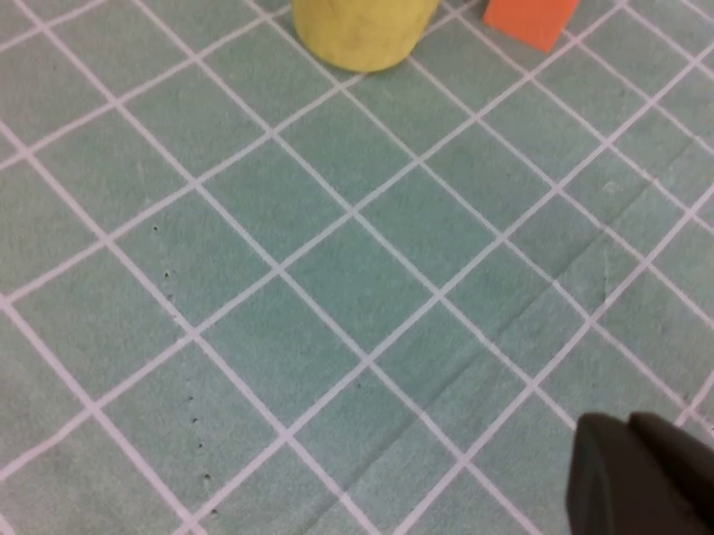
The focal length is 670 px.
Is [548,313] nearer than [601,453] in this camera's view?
No

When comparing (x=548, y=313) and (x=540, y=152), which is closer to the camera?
(x=548, y=313)

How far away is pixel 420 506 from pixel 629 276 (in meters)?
0.13

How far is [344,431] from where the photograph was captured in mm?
235

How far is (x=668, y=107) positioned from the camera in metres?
0.34

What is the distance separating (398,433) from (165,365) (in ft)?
0.28

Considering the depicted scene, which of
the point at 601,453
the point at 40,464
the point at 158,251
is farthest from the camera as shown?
the point at 158,251

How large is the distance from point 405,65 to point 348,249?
0.338 ft

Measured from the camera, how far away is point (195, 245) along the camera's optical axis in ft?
0.84

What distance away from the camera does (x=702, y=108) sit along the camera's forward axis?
1.112 ft

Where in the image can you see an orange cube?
[530, 17]

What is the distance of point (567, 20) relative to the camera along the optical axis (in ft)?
1.03

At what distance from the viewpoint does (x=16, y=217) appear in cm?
24.7

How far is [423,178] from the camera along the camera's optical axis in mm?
287

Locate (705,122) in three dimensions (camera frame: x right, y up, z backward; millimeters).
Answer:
(176, 76, -335)

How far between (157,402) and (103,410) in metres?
0.02

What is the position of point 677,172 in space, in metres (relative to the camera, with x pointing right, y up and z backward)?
(0.153, 0.049, -0.316)

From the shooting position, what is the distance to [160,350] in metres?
0.24
